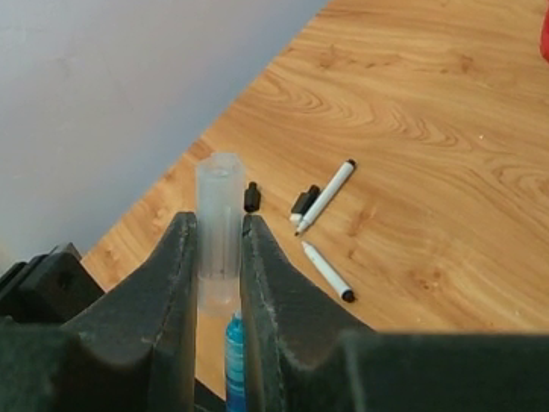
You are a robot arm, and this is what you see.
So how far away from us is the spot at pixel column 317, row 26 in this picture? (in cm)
around 75.6 cm

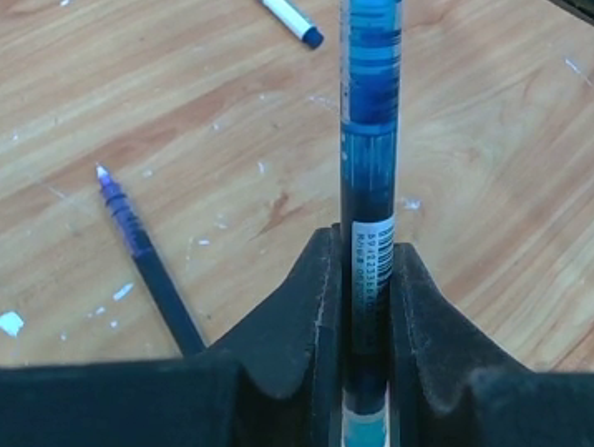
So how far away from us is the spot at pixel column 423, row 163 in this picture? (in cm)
around 32.5 cm

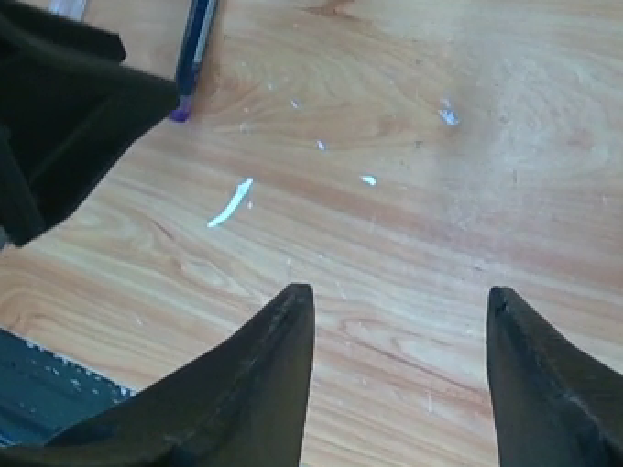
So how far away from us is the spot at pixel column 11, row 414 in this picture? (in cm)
around 43.4 cm

